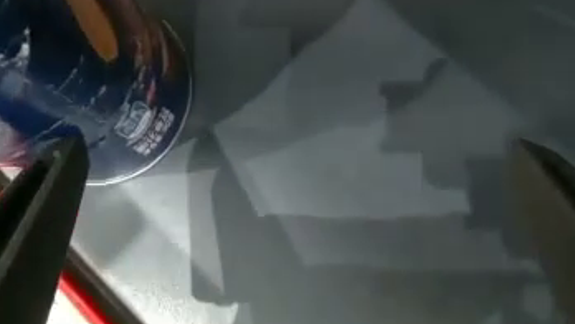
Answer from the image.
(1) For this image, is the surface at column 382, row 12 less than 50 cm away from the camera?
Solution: Yep
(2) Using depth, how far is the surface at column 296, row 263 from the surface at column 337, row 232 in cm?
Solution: About 1.8 cm
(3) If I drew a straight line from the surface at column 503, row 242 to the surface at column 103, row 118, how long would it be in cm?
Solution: About 13.8 cm
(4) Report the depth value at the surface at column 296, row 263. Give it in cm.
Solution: About 19.1 cm
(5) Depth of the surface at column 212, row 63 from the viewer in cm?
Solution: About 20.6 cm
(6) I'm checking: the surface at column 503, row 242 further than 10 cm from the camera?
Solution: Yep
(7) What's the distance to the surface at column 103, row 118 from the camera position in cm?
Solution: About 14.5 cm
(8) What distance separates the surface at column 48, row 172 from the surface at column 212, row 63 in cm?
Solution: About 11.1 cm
